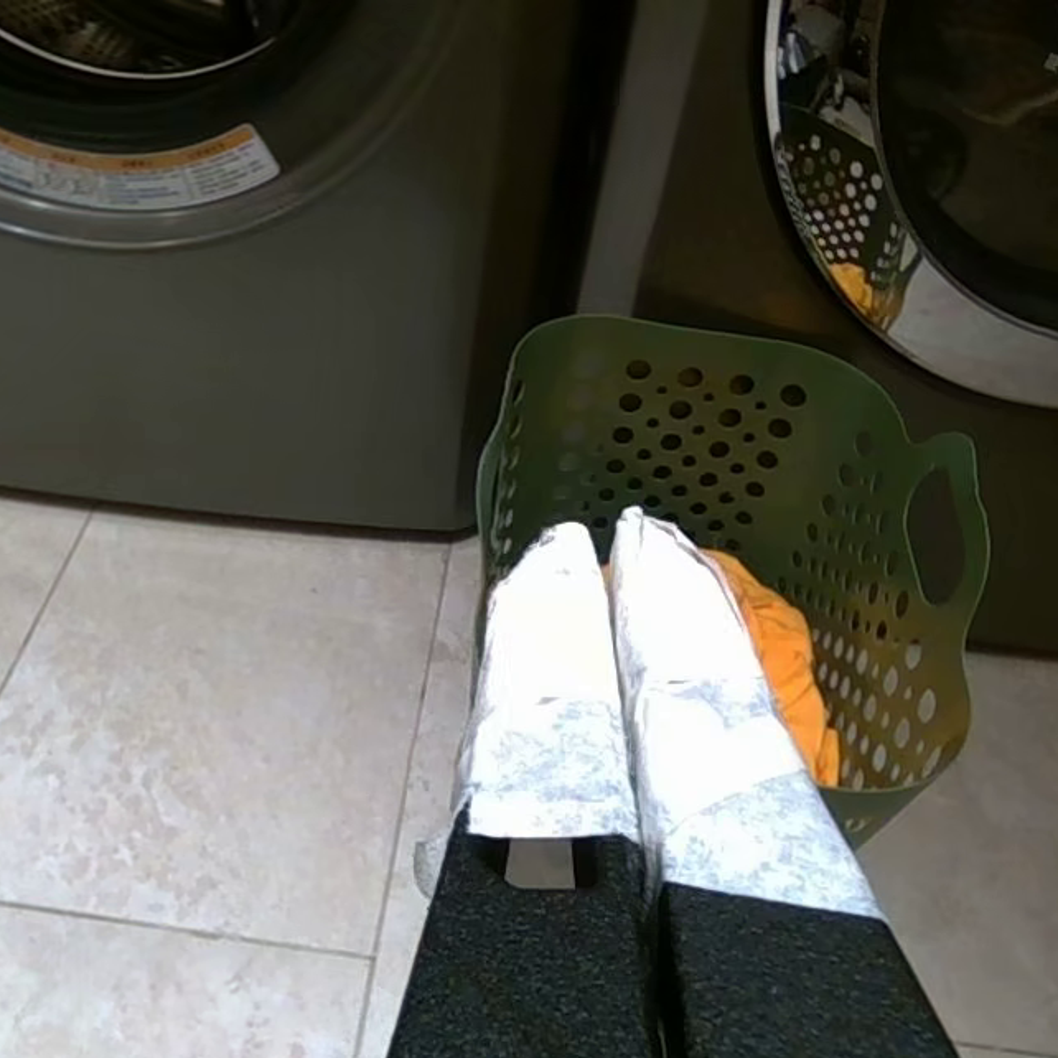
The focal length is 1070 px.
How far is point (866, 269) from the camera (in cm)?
73.0
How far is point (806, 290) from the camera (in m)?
0.77
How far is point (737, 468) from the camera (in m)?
0.86
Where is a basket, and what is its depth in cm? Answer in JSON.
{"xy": [729, 430], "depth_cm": 83.7}
